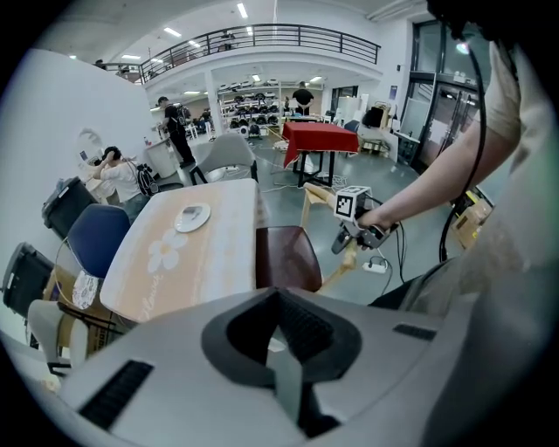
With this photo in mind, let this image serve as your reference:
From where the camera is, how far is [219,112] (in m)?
3.242

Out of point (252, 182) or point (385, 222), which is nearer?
point (385, 222)

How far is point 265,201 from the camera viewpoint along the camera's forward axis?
1.538m

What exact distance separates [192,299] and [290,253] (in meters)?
0.445

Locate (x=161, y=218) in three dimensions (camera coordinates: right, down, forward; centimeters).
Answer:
(-49.8, -2.3, 46.3)

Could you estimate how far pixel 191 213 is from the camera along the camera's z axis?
450mm

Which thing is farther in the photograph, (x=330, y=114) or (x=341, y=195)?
(x=330, y=114)

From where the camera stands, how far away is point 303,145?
1.161m

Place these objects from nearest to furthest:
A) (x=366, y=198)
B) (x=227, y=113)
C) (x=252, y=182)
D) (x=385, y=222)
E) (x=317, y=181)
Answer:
(x=385, y=222)
(x=366, y=198)
(x=252, y=182)
(x=317, y=181)
(x=227, y=113)

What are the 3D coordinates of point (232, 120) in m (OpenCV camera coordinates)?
(-1.462, -3.486, 3.620)

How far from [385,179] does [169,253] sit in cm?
303.5

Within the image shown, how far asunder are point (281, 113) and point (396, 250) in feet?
15.167

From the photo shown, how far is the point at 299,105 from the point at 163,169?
3.342 m

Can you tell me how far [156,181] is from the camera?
7.162 feet

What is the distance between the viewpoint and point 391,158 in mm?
2782

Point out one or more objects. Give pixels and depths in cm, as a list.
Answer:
- seat [286, 257]: 60.2 cm
- plate [190, 216]: 44.4 cm
- red table [319, 140]: 113.5 cm

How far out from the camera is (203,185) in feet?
1.981

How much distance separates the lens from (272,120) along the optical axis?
12.223ft
